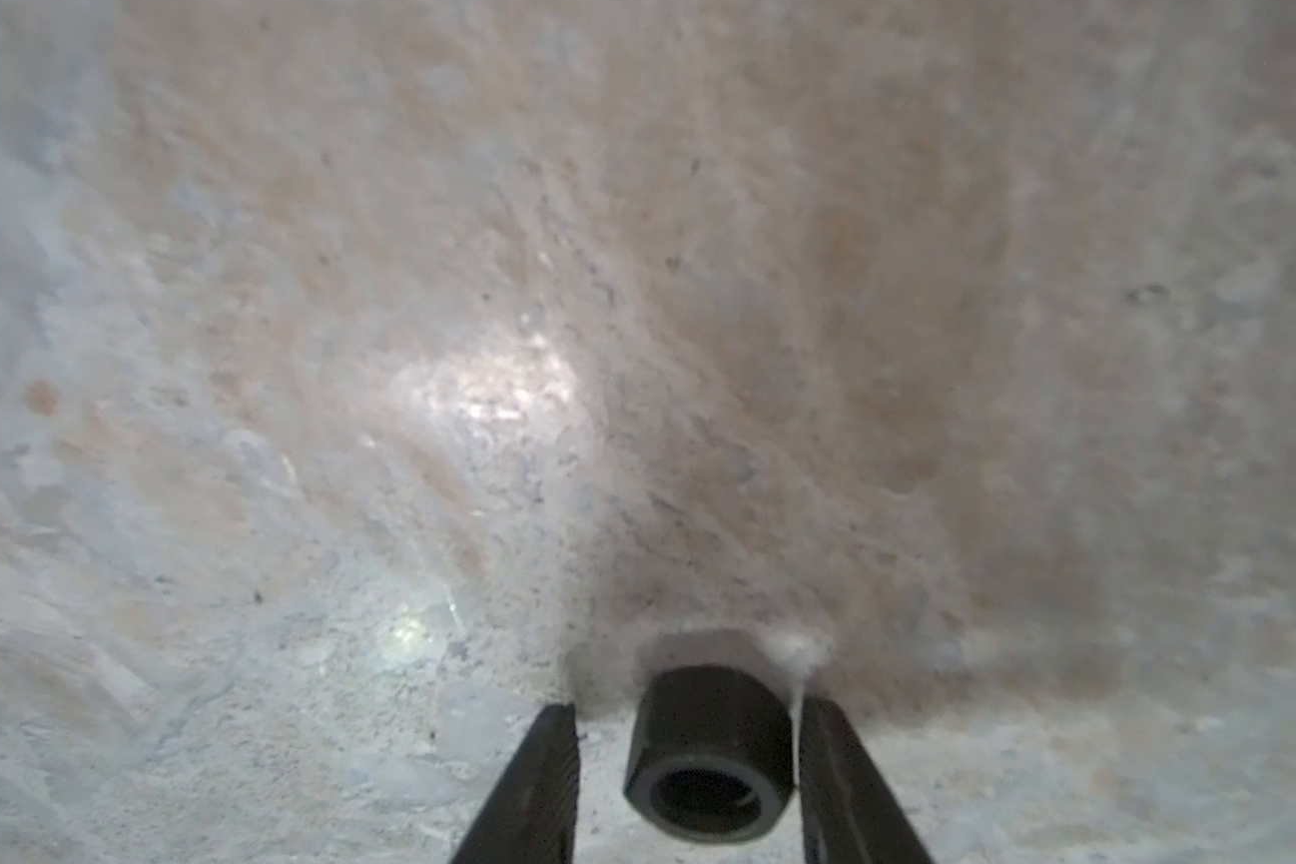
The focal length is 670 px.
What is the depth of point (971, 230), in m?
0.06
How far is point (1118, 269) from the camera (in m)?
0.06
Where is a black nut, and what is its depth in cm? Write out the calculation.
Location: (711, 759)
Edges: (700, 841), (725, 667)
Size in the image = √((725 − 700)² + (841 − 667)²) = 176 px
Real size ≈ 2.3 cm
Depth = focal length × real size / size in the image = 670 × 2.3 / 176 = 8.8 cm
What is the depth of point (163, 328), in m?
0.08
